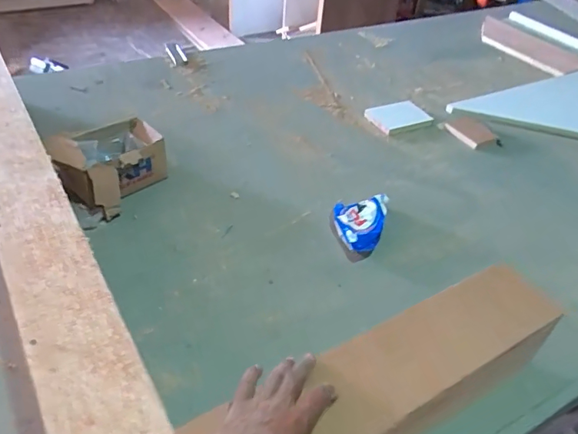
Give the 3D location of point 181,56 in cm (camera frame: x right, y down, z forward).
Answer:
(-32.0, -47.8, 146.5)

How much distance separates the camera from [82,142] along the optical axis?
898mm

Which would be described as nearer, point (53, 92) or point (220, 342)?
point (220, 342)

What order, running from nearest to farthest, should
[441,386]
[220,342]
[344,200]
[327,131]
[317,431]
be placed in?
[317,431]
[441,386]
[220,342]
[344,200]
[327,131]

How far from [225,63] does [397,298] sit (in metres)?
0.921

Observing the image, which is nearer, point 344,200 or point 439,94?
point 344,200

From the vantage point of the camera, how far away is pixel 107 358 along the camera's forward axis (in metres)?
0.523

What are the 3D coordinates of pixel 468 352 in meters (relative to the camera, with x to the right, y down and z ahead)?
(0.205, 0.155, 0.562)

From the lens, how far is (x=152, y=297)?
73.7 cm

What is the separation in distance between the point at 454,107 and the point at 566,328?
2.363ft

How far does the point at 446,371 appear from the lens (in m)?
0.543

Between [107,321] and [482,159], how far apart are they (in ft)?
2.976

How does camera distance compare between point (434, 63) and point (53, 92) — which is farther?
point (434, 63)

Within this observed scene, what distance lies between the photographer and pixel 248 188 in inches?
38.24

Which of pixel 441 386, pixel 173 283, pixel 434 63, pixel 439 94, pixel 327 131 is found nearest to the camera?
pixel 441 386

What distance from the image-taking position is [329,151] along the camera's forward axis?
1088 mm

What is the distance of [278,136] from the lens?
3.656 ft

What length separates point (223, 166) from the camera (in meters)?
1.006

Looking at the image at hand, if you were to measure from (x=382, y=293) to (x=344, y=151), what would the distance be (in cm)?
41.7

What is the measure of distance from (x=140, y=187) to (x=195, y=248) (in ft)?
0.621

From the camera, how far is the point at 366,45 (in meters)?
1.645

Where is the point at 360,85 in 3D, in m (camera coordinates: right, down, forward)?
(0.203, -0.370, 1.385)

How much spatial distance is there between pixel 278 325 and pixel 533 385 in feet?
1.179
